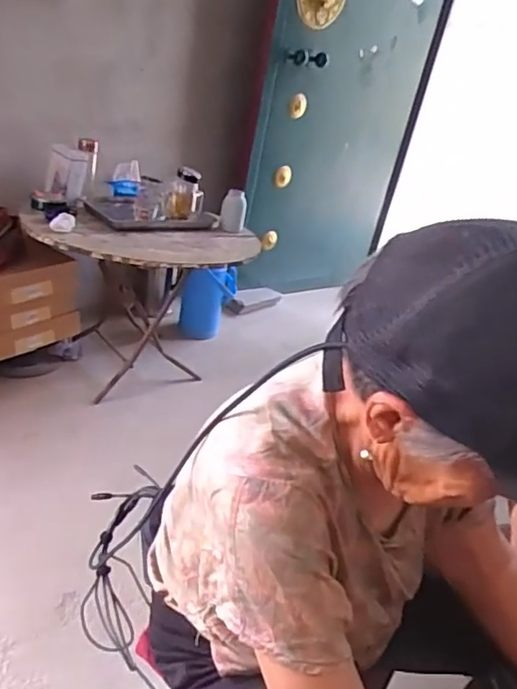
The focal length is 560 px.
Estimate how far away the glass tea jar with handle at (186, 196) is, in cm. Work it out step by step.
Endpoints: (183, 166), (182, 220)
Real size ~ 17.3 cm
Size in pixels = sqrt((183 - 182)**2 + (220 - 166)**2) = 54 px
Depth = focal length * real size / size in pixels = 560 * 17.3 / 54 = 179.4 cm
